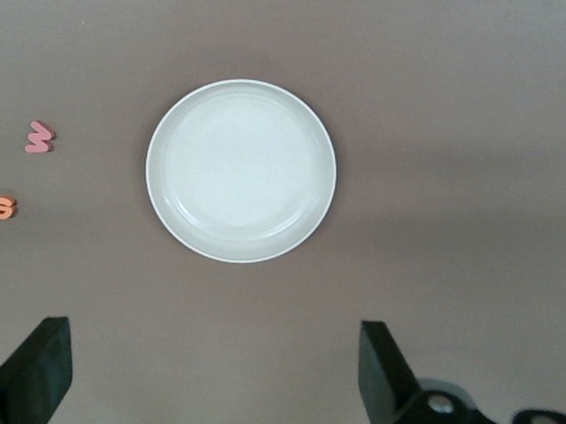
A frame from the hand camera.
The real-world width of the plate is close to 20 centimeters.
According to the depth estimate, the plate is 53 centimeters from the camera.
